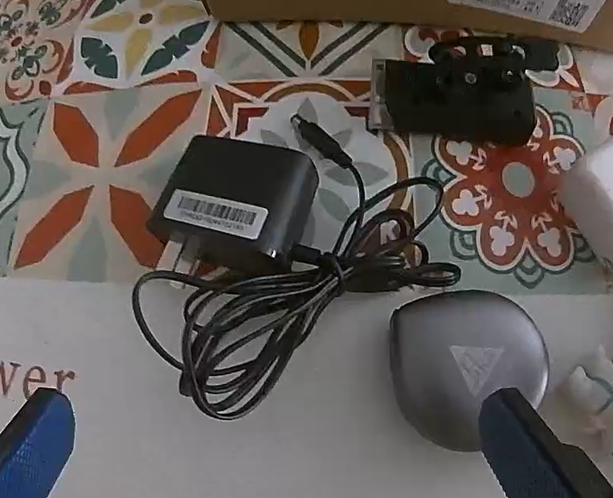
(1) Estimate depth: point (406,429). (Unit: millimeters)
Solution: 169
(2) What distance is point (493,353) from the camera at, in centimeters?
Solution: 14.8
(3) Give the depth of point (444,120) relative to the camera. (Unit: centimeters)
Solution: 19.2
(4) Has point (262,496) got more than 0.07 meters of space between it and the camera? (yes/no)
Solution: yes
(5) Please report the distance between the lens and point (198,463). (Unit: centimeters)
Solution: 17.0
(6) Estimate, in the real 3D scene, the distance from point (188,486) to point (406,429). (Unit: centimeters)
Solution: 8.4
